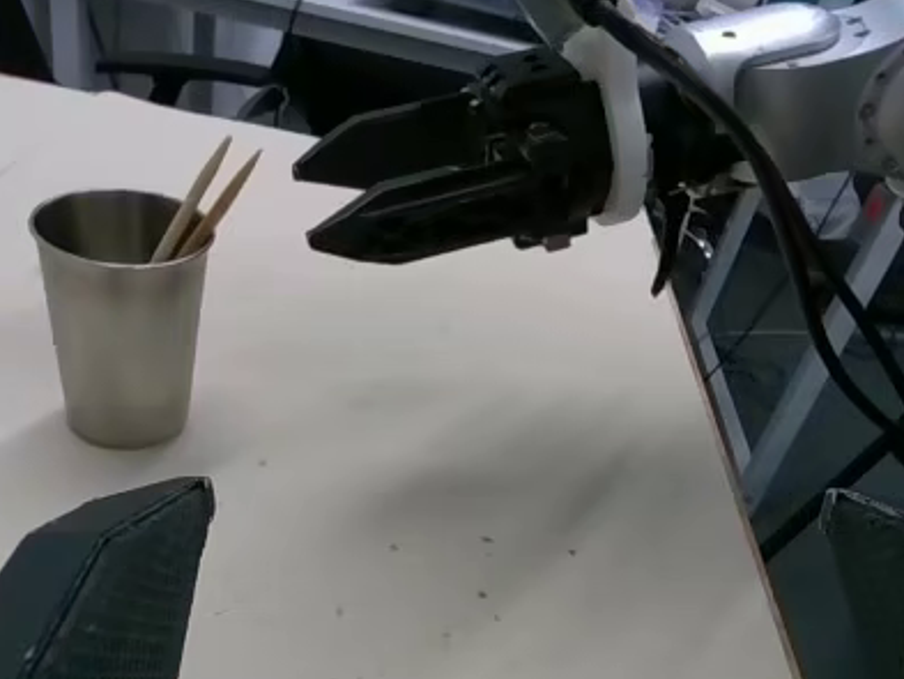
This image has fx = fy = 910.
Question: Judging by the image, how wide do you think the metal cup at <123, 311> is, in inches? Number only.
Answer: 2.1

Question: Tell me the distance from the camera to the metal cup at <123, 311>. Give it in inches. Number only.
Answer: 12.7

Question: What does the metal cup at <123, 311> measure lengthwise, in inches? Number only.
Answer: 3.9

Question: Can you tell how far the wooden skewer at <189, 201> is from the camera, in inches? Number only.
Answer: 13.3

